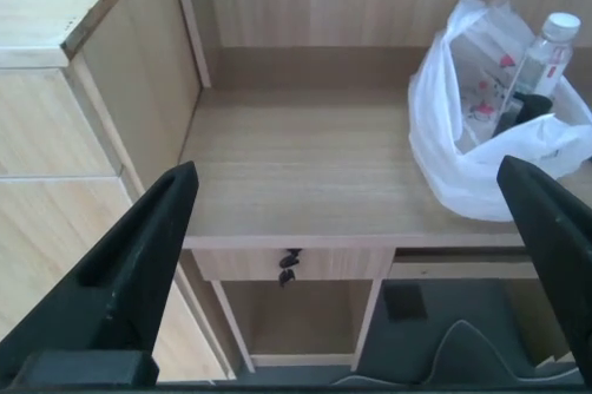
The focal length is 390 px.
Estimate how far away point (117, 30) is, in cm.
37.3
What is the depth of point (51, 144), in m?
0.36
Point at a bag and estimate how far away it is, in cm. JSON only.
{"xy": [468, 69], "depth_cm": 60.8}
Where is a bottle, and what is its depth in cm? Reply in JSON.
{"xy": [547, 57], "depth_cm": 48.4}
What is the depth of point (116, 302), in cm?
7.8
